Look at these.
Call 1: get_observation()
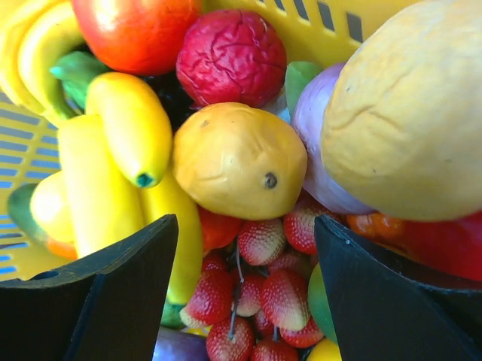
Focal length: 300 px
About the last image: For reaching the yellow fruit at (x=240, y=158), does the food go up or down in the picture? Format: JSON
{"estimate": "down"}
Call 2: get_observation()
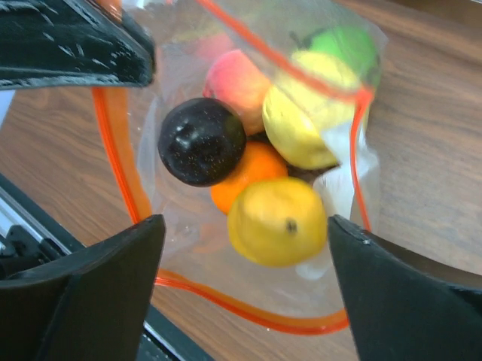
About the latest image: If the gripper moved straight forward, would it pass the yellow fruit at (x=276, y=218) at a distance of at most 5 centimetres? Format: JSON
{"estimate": true}
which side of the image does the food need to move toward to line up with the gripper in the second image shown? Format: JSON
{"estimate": "right"}
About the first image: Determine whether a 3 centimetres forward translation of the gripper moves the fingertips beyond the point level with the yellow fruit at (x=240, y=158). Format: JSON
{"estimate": true}
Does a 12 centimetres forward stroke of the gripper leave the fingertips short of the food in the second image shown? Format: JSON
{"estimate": false}
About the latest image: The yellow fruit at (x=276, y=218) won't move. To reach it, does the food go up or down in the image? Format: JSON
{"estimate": "down"}
